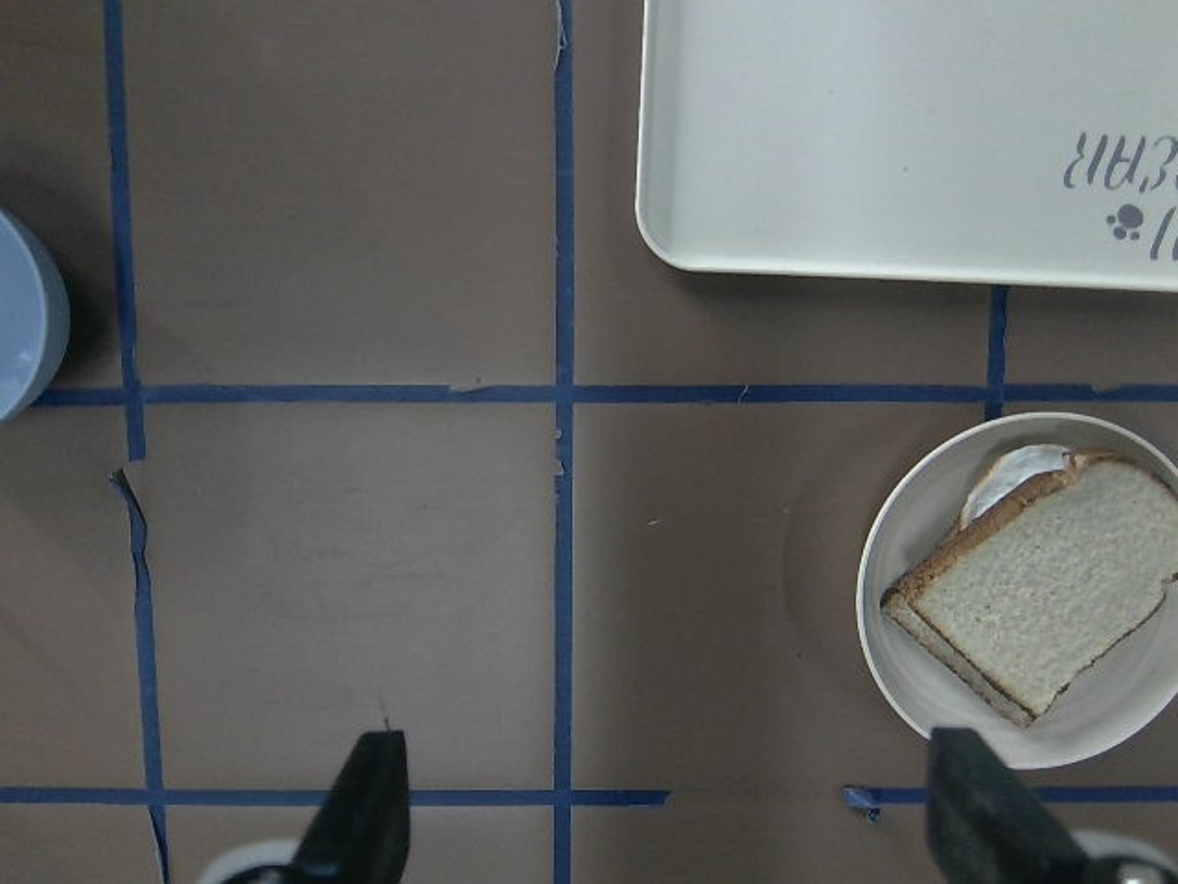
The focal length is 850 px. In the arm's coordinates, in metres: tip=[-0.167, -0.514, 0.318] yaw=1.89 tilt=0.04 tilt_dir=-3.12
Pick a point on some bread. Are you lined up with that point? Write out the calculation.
Bread: pixel (1027, 593)
Spot straight below the gripper: (613, 504)
Error right in the picture ≈ 0.218 m
Error up in the picture ≈ -0.047 m
Picture right, in the arm's axes = (cos(yaw), sin(yaw)) = (cos(1.89), sin(1.89)) = (-0.314, 0.949)
Picture up, in the arm's axes = (-sin(yaw), cos(yaw)) = (-0.949, -0.314)
Move = error right × picture right + error up × picture up = 0.218 × (-0.314, 0.949) + (-0.047) × (-0.949, -0.314) = (-0.024, 0.222) m
Target = tip + move = (-0.167, -0.514) + (-0.024, 0.222) = (-0.191, -0.292) m
Length of the move = √((-0.024)² + 0.222²) = 0.223 m
Lined up (within 0.02 m)? 0.223 ≥ 0.02, so no
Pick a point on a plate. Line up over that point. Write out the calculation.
Plate: pixel (1114, 698)
Spot straight below the gripper: (613, 504)
Error right in the picture ≈ 0.286 m
Error up in the picture ≈ -0.118 m
Picture right, in the arm's axes = (cos(yaw), sin(yaw)) = (cos(1.89), sin(1.89)) = (-0.314, 0.949)
Picture up, in the arm's axes = (-sin(yaw), cos(yaw)) = (-0.949, -0.314)
Move = error right × picture right + error up × picture up = 0.286 × (-0.314, 0.949) + (-0.118) × (-0.949, -0.314) = (0.022, 0.308) m
Target = tip + move = (-0.167, -0.514) + (0.022, 0.308) = (-0.145, -0.206) m
Length of the move = √(0.022² + 0.308²) = 0.309 m
Lined up before moving (within 0.02 m)? 0.309 ≥ 0.02, so no
